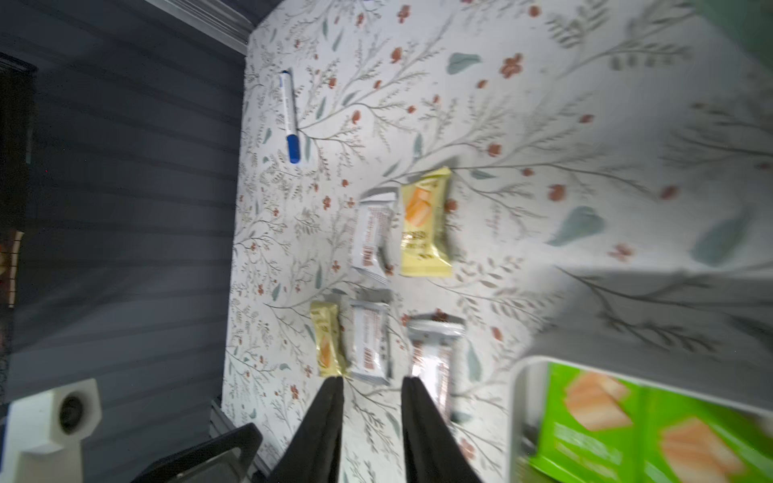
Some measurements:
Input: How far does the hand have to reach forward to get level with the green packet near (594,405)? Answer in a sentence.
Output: Projected onto the approach axis, the distance from the fingertips to the green packet near (594,405) comes to 3.4 cm.
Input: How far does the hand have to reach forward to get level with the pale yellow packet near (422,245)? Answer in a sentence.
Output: Projected onto the approach axis, the distance from the fingertips to the pale yellow packet near (422,245) comes to 14.5 cm.
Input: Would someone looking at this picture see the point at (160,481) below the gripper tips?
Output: Yes.
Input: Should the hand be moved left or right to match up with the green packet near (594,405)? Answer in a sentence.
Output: Relative to my fingers, the green packet near (594,405) is on my right.
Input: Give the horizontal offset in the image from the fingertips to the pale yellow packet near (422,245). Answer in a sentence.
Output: The lateral move that lines the hand up with the pale yellow packet near (422,245) is 4.0 cm to the right.
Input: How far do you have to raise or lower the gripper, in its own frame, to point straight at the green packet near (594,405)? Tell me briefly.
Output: It's 5.7 cm down in the gripper's frame.
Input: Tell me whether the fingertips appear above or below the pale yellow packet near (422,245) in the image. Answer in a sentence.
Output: In the image, the fingertips are below the pale yellow packet near (422,245).
